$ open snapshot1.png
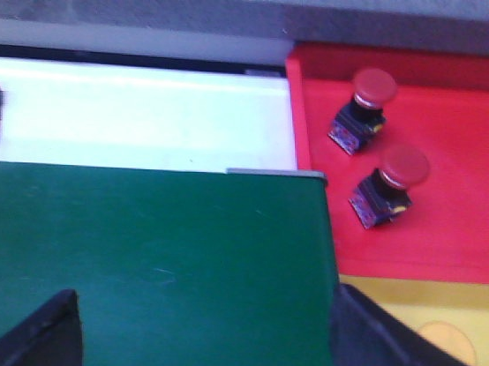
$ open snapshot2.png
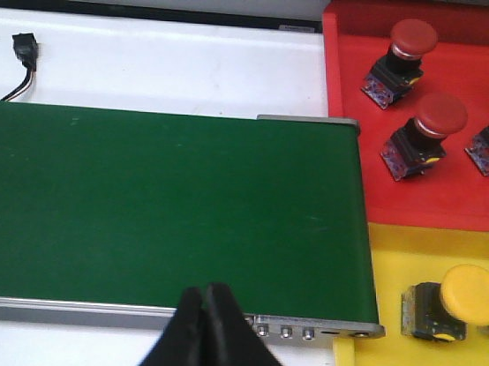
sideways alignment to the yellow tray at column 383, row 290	13.6 cm right.
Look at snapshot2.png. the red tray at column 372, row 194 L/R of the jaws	Right.
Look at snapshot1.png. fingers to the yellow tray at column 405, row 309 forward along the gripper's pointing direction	20.8 cm.
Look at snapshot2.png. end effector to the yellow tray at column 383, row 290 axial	20.0 cm.
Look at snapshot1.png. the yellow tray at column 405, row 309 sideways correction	16.0 cm right.
